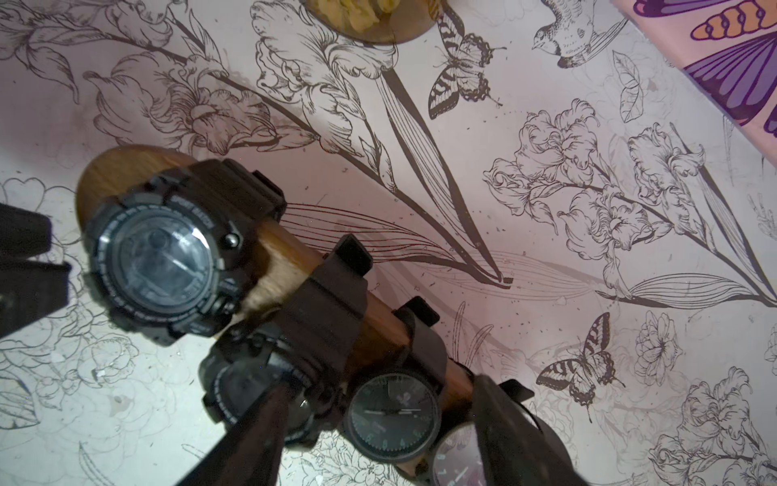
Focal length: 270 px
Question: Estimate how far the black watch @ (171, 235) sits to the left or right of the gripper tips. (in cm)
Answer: left 7.0

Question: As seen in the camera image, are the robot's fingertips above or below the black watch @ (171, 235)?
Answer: below

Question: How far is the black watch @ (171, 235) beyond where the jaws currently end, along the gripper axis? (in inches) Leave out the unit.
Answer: 0.7

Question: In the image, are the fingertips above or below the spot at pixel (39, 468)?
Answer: above

